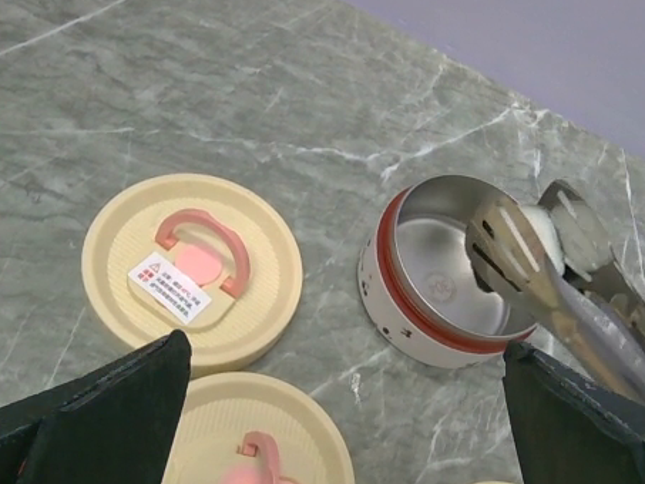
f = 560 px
range offset point (x=523, y=93) behind point (x=2, y=245) - 8.0 inches
point (x=214, y=124) depth (from camera) - 14.9 inches
greater camera distance (point (x=14, y=120), point (x=501, y=63)) - Point (x=501, y=63)
point (x=440, y=88) depth estimate - 18.5 inches
point (x=295, y=128) depth estimate - 15.7 inches
